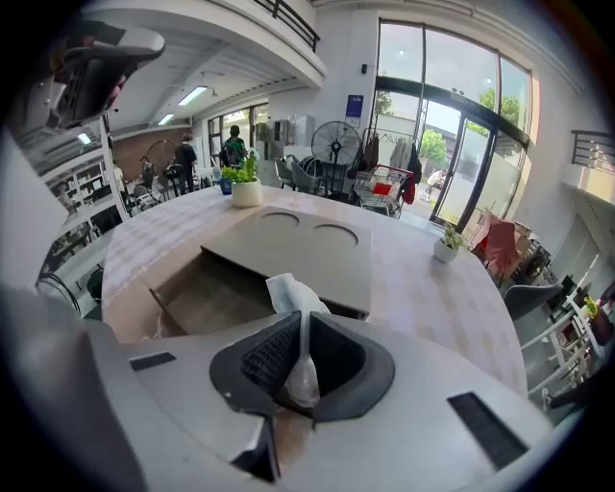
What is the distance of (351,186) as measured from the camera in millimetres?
2895

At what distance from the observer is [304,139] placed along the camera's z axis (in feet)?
8.39

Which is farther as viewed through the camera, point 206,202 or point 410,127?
point 410,127

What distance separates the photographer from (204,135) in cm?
398.6

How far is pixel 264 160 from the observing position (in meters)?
2.98

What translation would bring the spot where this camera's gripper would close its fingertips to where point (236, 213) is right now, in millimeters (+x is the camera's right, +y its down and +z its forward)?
(-206, -141, 297)

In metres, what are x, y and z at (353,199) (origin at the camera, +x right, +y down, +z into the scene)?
(0.941, -0.919, 2.893)

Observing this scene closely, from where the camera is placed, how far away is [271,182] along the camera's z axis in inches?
126.11

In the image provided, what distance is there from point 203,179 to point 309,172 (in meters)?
3.65

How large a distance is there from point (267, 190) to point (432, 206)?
11.307 feet

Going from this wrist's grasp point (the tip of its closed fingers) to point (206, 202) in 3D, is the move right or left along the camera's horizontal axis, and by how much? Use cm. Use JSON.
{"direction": "left", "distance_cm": 37.9}

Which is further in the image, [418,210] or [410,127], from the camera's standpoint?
[418,210]

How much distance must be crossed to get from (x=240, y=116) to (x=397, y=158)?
14.477 feet

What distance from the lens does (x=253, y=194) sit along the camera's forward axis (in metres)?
0.42

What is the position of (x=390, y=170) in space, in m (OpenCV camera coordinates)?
(0.868, -0.766, 1.314)

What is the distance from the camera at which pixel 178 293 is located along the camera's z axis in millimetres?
170

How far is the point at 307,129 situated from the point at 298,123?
0.757 feet

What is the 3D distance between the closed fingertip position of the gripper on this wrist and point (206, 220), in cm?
39.1

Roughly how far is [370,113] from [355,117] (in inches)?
12.04

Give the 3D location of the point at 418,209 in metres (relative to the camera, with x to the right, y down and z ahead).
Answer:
(2.408, -0.728, 2.682)

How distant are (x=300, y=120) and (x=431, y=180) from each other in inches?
114.11

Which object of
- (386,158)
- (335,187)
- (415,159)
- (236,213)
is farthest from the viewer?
(335,187)

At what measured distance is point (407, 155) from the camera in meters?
1.91

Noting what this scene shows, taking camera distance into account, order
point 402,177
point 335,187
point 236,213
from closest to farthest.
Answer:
point 236,213
point 402,177
point 335,187

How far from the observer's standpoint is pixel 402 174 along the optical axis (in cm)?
136.4
